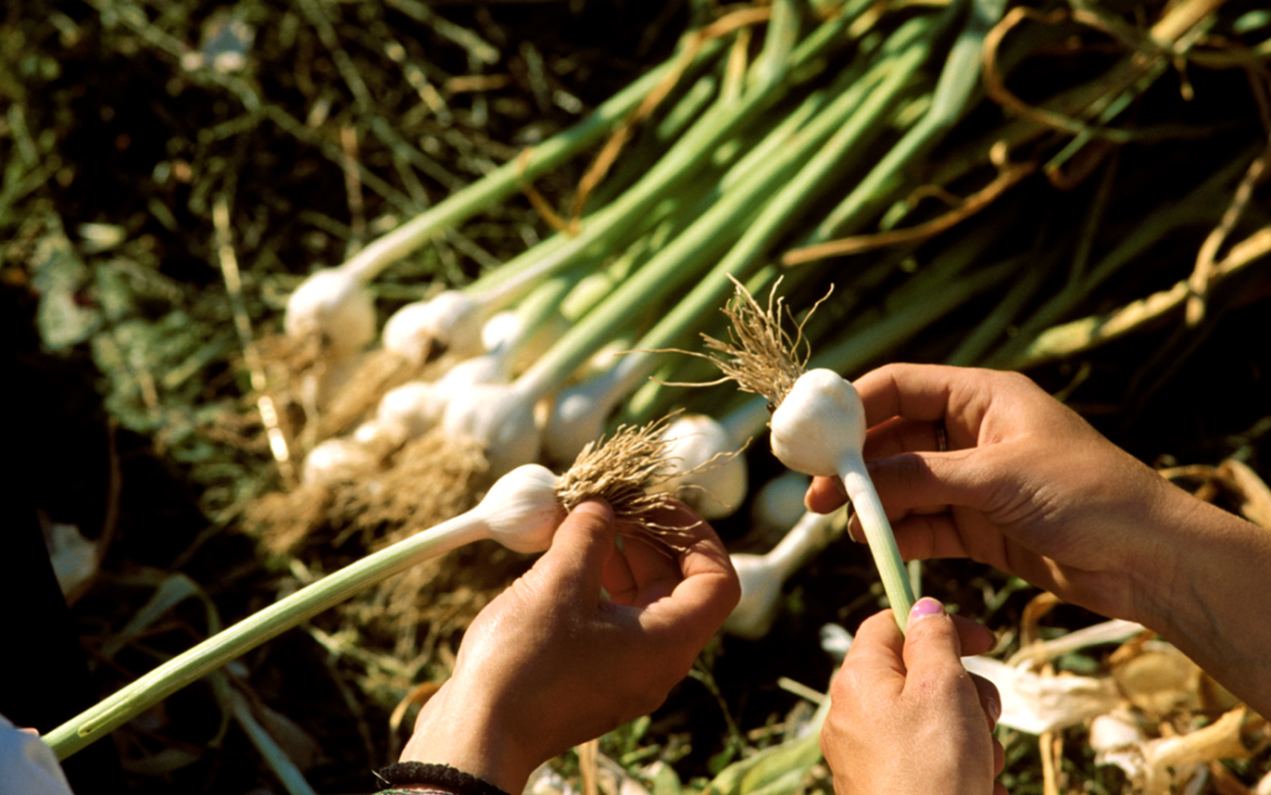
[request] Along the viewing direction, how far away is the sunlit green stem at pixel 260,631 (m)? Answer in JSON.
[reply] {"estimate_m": 0.631}
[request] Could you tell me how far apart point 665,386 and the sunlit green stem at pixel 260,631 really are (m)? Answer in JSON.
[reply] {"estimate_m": 0.373}
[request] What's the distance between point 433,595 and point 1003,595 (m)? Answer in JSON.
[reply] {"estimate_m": 0.380}
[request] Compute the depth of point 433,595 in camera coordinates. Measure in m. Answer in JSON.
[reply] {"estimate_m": 0.890}
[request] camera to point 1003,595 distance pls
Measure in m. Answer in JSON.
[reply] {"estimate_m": 0.917}
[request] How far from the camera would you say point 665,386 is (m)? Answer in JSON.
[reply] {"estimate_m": 0.928}
